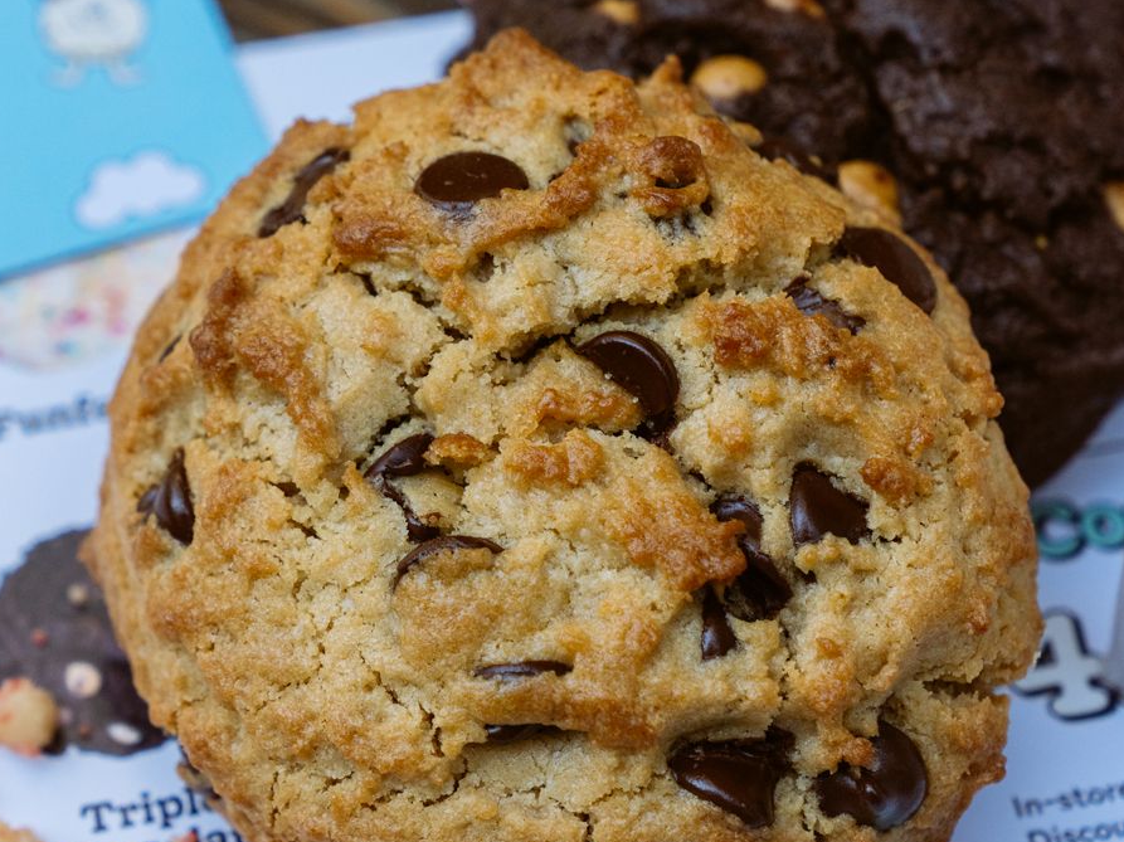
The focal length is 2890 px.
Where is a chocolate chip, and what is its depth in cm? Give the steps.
Position in the image: (760, 565)
Edges: (735, 493), (764, 617)
Size in pixels = sqrt((764 - 735)^2 + (617 - 493)^2) = 127 px
True size ≈ 1.2 cm
Depth = focal length * true size / size in pixels = 2890 * 1.2 / 127 = 27.3 cm
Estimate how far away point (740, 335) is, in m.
0.29
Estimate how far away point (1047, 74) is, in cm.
32.7
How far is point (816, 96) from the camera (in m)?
0.32
